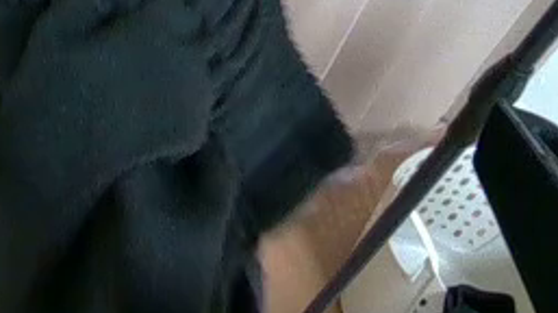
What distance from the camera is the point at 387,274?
47.76 inches

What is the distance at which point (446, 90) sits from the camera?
49.90 inches

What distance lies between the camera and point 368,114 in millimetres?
1238

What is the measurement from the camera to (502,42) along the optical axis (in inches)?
47.14

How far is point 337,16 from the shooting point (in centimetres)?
92.8

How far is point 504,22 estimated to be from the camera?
1.149 meters

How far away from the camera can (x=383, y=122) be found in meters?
1.285

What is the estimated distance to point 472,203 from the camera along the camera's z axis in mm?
1366

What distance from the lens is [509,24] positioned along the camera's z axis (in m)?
1.161
